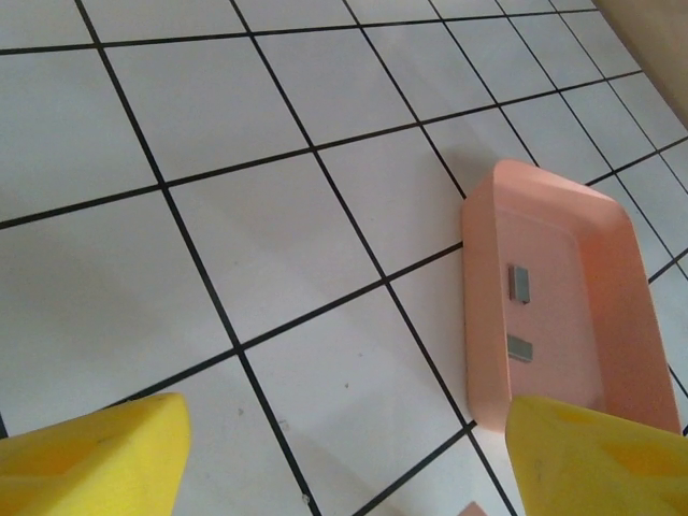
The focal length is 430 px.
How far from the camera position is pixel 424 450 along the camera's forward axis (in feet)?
0.77

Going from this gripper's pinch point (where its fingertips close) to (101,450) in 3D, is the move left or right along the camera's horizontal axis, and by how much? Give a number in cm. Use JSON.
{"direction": "left", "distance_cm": 3.9}

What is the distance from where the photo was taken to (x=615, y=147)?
434mm

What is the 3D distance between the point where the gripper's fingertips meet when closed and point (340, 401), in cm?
14.0

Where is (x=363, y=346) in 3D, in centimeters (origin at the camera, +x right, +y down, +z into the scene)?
(1.3, 5.0, 24.4)

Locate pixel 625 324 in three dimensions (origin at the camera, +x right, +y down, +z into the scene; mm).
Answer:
(200, 45, 298)

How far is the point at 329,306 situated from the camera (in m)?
0.25

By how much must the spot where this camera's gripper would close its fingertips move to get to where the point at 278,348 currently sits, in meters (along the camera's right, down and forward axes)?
(-0.035, 0.013, 0.132)

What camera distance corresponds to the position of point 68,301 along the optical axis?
0.644 ft

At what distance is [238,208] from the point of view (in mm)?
247

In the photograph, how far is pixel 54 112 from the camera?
0.23 meters

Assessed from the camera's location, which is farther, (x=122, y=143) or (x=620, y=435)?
(x=122, y=143)

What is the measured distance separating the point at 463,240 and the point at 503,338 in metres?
0.09

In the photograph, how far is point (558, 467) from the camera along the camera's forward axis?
0.241 ft

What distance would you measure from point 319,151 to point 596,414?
239 millimetres

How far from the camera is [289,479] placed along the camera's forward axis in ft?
0.67

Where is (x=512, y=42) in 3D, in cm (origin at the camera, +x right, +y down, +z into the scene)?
(17.5, -22.4, 43.3)

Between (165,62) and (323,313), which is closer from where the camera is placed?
(323,313)

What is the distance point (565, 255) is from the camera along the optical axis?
1.103 ft

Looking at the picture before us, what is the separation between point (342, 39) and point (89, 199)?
228 millimetres

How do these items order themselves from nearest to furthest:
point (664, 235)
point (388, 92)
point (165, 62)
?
point (165, 62) → point (388, 92) → point (664, 235)

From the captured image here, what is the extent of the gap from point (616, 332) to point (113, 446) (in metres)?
0.33

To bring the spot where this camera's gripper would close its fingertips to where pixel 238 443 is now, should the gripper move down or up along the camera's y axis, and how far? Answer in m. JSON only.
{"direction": "down", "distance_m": 0.053}

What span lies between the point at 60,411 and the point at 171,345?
0.168 feet

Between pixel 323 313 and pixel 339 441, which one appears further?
pixel 323 313

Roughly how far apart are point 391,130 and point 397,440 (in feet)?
0.70

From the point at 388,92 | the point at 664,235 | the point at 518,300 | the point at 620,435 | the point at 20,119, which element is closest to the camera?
the point at 620,435
